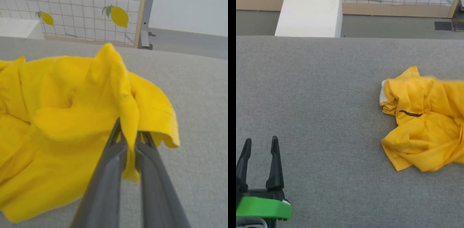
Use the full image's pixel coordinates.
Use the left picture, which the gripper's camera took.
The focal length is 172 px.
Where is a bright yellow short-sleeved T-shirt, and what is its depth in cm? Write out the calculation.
Pixel: (5, 130)
Edges: (35, 60), (41, 213)
Span in the image = sqrt((41 - 35)^2 + (213 - 60)^2) = 153 px
Real span ≈ 16.5 cm
Distance from the camera = focal length * real span / span in the image = 172 * 16.5 / 153 = 18.5 cm
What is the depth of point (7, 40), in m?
0.340
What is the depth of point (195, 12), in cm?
87.1
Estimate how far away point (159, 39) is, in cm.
101.9
